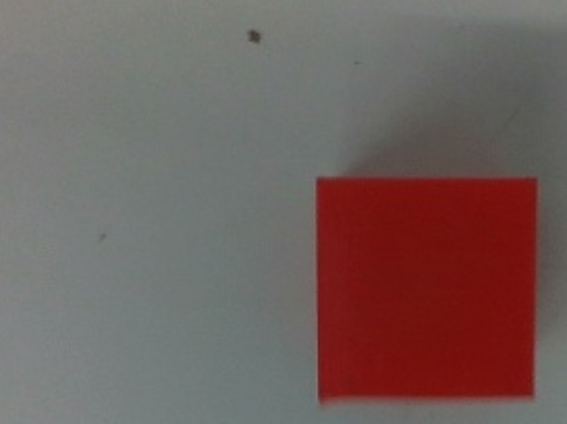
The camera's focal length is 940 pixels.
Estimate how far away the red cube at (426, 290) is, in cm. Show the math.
Physical span ≈ 4.8 cm
Endpoints: (426, 179), (426, 398)
Span in pixels = 398 - 179 = 219 px
Depth = focal length * physical span / span in pixels = 940 * 4.8 / 219 = 20.6 cm
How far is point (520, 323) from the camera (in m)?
0.208
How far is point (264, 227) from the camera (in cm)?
25.8
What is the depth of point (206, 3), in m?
0.253
